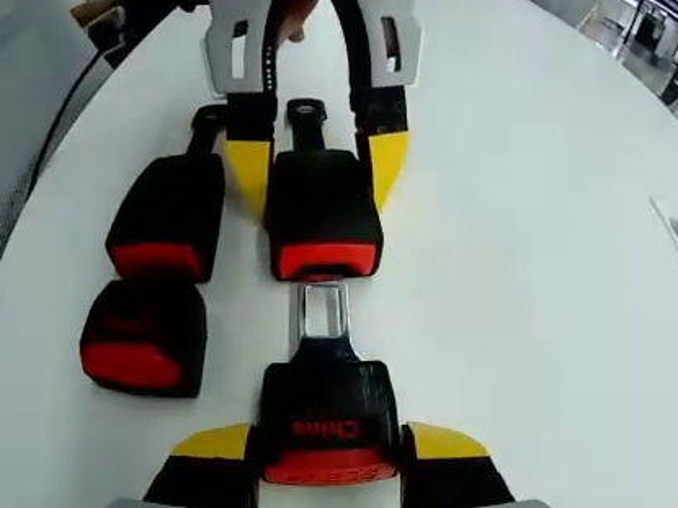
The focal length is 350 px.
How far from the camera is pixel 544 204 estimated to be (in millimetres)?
231

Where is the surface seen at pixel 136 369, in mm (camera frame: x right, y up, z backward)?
(-77, -43, -111)

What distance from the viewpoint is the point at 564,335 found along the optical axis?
0.553 feet

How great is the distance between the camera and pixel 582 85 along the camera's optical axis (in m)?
0.418

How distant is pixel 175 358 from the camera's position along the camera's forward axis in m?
0.113

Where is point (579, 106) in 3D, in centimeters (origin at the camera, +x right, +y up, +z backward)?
(32.5, 20.5, -35.7)

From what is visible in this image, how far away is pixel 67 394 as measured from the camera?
0.118m

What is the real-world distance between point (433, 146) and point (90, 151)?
273 millimetres

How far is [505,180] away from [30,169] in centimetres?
39.3

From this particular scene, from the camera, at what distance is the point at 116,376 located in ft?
0.363

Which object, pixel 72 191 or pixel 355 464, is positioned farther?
pixel 72 191

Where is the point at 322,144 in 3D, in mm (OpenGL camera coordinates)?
(-10, 70, -214)

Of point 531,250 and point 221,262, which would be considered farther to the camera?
point 531,250

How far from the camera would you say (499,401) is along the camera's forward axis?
143 millimetres

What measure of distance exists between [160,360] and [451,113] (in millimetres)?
289

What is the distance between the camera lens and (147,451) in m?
0.112

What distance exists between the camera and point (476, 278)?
0.184 m

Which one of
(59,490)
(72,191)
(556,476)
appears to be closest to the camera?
(59,490)

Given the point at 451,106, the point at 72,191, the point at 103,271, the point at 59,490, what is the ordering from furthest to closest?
the point at 451,106 → the point at 72,191 → the point at 103,271 → the point at 59,490

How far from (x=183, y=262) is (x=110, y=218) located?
89 millimetres

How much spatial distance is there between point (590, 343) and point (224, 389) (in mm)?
207

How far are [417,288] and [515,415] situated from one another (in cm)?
8.3
